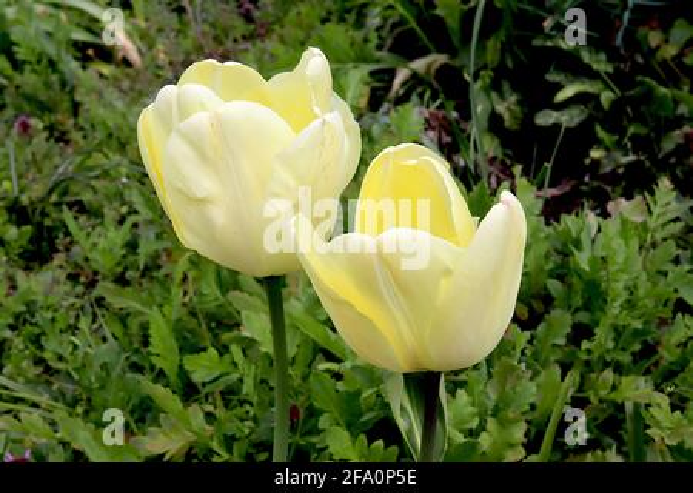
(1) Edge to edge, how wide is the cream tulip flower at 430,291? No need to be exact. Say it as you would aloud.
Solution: Sixty-two millimetres.
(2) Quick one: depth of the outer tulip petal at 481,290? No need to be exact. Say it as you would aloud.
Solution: Four hundred twenty-one millimetres.
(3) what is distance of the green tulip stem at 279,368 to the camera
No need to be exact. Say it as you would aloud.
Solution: Four hundred eighty-five millimetres.
